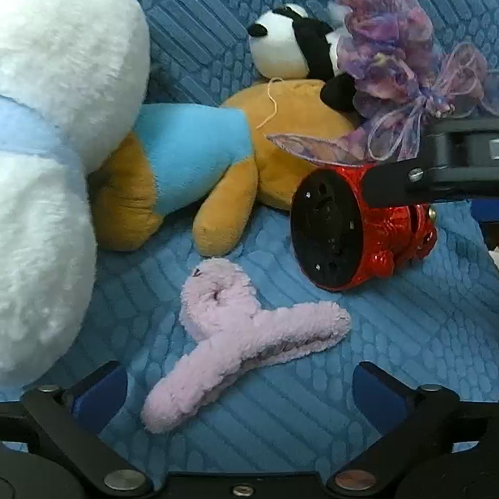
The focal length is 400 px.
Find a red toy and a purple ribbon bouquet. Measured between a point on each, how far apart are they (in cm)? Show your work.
Red toy: pixel (350, 234), depth ≈ 21.9 cm
Purple ribbon bouquet: pixel (392, 55), depth ≈ 21.0 cm
Offset across the image ≈ 12.0 cm
Depth offset = 21.9 − 21.0 = 0.9 cm
Distance = √(offset across the image² + depth offset²) = √(12.0² + 0.9²) = 12.0 cm
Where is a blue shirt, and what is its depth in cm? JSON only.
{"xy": [192, 160], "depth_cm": 22.3}
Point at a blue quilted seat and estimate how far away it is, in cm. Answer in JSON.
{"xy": [429, 339], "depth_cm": 23.7}
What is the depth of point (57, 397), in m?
0.094
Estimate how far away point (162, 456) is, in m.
0.169
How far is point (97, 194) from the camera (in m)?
0.214
